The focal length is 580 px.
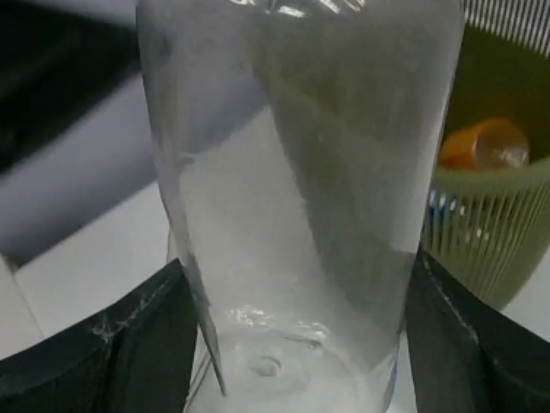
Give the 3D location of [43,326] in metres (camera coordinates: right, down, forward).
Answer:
(-0.248, 0.128, 0.643)

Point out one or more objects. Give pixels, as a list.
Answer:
- wide clear bottle [299, 172]

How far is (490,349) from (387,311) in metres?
0.054

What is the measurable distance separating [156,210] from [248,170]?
607 mm

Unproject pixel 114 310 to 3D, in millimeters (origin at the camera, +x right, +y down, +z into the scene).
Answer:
(-29, 19, 108)

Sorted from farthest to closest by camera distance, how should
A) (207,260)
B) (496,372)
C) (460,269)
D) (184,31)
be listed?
(460,269)
(207,260)
(184,31)
(496,372)

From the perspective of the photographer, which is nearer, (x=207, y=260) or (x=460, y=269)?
(x=207, y=260)

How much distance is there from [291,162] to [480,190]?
0.221 metres

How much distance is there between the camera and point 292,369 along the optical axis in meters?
0.137

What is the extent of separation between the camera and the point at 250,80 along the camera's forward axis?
10.7 centimetres

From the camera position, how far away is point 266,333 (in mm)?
133

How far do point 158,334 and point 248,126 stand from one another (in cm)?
4.3

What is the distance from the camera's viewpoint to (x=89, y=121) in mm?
669

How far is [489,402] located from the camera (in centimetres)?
7.0

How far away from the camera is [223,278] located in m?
0.128

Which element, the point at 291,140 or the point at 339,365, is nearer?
the point at 291,140

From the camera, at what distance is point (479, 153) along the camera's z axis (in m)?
0.533

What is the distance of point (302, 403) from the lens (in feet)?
0.459
